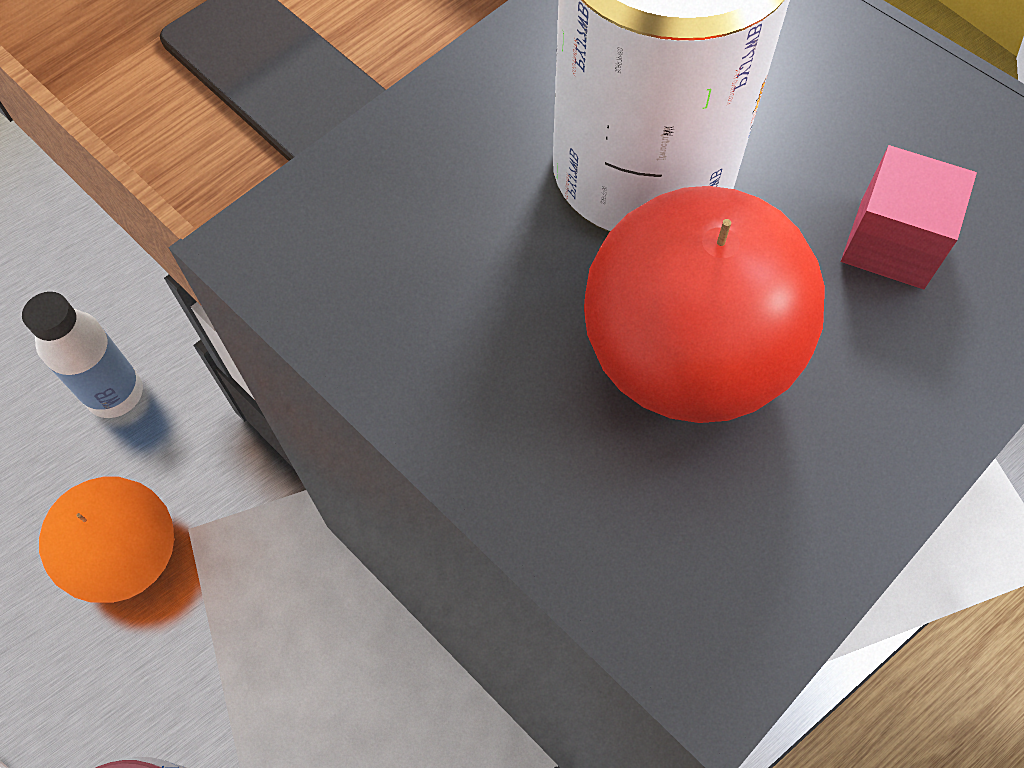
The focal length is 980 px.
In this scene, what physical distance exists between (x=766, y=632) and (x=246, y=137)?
398 mm

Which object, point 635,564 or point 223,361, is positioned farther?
point 223,361

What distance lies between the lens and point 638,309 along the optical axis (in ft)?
0.983

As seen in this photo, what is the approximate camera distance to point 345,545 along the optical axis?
68.6 cm

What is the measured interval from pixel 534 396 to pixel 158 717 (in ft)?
1.402

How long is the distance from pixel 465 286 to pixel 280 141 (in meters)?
0.220

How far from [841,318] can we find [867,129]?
0.094 meters

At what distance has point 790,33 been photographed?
0.434m

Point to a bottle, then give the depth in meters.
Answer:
(82, 355), 0.663 meters

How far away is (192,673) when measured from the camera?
25.62 inches

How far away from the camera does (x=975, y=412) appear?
1.147 ft

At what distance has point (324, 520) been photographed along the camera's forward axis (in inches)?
26.61

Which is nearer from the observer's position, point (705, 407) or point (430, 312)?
point (705, 407)

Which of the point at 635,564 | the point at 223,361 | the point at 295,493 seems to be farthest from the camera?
the point at 295,493

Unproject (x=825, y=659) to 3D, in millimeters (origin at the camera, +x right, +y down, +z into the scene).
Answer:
(100, 88, 312)

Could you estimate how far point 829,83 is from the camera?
42.0 centimetres

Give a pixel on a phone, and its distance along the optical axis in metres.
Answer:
(270, 69), 0.565 metres

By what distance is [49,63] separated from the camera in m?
0.547

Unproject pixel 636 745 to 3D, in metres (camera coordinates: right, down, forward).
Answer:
(0.046, 0.133, 0.360)
